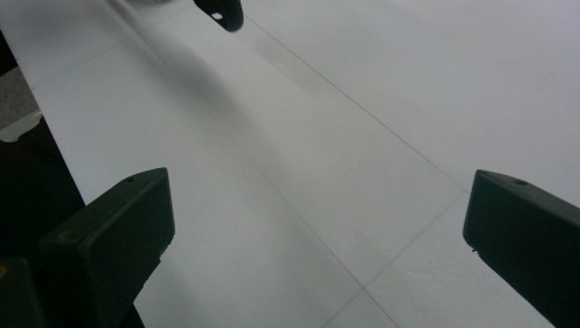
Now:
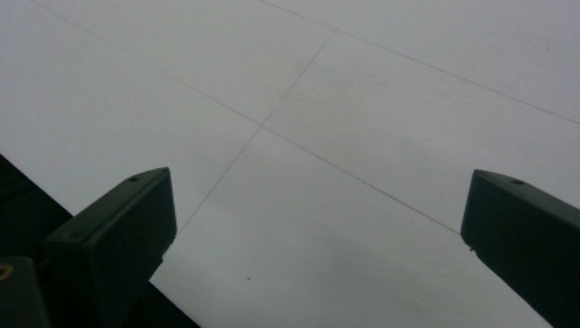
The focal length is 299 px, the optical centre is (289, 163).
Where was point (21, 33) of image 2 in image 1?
[140, 88]
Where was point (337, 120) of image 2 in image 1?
[447, 307]
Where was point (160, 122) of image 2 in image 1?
[253, 238]
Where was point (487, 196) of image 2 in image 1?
on the gripper
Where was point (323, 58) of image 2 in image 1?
[442, 218]
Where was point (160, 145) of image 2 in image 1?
[247, 267]
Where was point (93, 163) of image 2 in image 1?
[175, 262]
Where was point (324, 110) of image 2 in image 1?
[435, 287]
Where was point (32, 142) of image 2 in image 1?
hidden
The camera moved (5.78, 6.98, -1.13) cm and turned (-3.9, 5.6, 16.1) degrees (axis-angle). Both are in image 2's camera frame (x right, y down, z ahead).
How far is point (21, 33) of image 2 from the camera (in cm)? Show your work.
In image 1: (140, 88)
Lens distortion: small
With the camera's turn undone = (140, 88) rotated by (3.9, -5.6, -16.1) degrees = (80, 113)
Parallax in y = 113 - 33 = 80 px
Pixels from centre = 113 - 163 = -50 px
Depth = (focal length × move down - pixels from centre × move ahead) / parallax = (299 × 6.98 - (-50) × (-1.13)) / 80 = (2087.02 - 56.5) / 80 = 2030.52 / 80 = 25.4 cm
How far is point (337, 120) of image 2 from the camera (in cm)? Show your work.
In image 1: (447, 307)
Lens distortion: small
With the camera's turn undone = (447, 307) rotated by (3.9, -5.6, -16.1) degrees = (436, 235)
Parallax in y = 235 - 120 = 115 px
Pixels from centre = 235 - 163 = 72 px
Depth = (focal length × move down - pixels from centre × move ahead) / parallax = (299 × 6.98 - 72 × (-1.13)) / 115 = (2087.02 - (-81.36)) / 115 = 2168.38 / 115 = 18.9 cm
